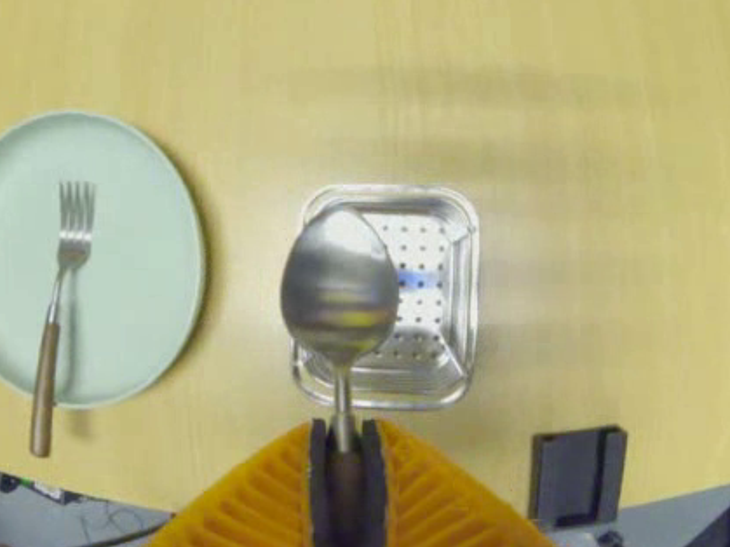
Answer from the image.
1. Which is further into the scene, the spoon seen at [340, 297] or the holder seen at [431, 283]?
holder
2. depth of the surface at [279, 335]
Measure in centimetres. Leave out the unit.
32.5
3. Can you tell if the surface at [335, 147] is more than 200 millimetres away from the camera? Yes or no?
yes
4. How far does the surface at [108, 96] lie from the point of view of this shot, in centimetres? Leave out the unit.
33.6
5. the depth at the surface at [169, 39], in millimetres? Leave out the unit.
335
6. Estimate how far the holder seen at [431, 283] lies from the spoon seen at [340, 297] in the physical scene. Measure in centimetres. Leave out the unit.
15.4
